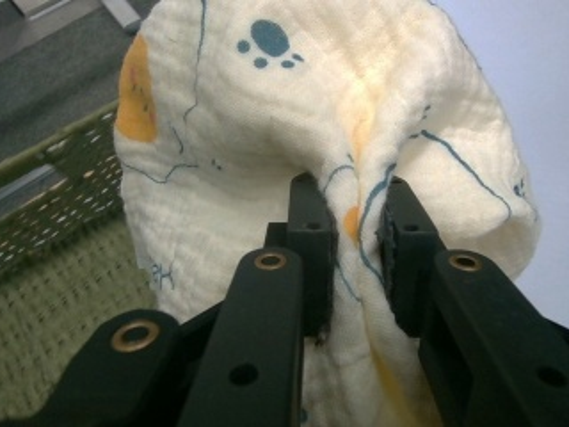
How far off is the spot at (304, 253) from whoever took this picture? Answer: 8.2 cm
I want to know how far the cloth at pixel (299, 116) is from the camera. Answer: 9.6 cm
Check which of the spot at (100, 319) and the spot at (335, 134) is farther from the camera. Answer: the spot at (100, 319)
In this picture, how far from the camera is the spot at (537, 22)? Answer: 43.3 cm
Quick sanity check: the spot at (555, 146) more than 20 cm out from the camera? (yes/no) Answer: yes
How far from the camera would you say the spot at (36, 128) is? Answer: 122.3 cm
